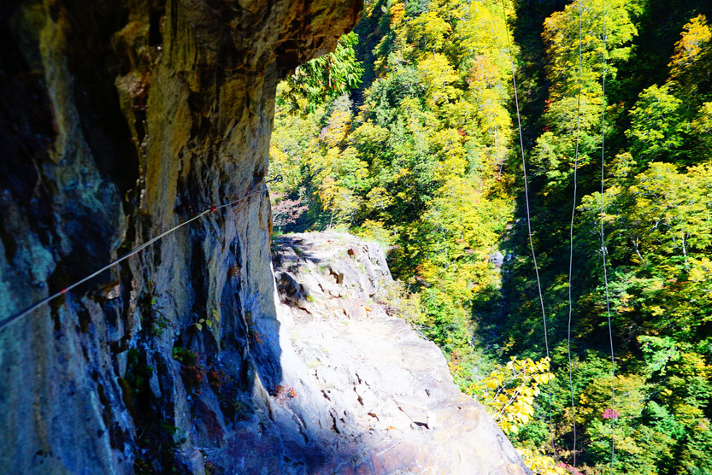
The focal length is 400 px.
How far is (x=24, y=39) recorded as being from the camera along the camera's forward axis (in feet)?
5.86

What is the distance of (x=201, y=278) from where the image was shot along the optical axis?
448 centimetres

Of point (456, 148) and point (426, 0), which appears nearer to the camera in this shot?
point (456, 148)

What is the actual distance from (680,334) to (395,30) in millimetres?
24305

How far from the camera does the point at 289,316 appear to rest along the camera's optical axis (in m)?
8.13

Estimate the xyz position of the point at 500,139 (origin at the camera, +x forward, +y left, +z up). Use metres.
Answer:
(23.59, -8.61, 5.87)

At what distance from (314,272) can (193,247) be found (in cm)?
579

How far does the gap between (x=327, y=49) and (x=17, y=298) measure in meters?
3.96

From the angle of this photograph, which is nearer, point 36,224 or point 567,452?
point 36,224

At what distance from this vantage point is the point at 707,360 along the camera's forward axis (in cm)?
1368

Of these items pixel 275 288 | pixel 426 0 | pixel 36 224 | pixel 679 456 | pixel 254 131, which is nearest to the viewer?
pixel 36 224

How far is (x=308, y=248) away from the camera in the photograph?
11.5m

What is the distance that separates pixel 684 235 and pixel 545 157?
8.07 m

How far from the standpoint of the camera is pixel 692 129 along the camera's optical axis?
16872mm

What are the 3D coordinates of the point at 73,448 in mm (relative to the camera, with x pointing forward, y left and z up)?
(2399, 1705, -1275)

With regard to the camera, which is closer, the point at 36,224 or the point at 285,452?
the point at 36,224

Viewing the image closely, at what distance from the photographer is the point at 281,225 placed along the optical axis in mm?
26271

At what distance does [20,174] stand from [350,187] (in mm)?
19781

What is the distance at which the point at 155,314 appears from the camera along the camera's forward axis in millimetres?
3711

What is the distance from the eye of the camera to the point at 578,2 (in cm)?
2198

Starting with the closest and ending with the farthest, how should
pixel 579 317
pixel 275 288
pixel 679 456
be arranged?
pixel 275 288
pixel 679 456
pixel 579 317

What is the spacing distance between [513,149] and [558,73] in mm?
4763

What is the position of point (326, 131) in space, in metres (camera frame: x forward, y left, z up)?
(26.25, 2.02, 7.12)
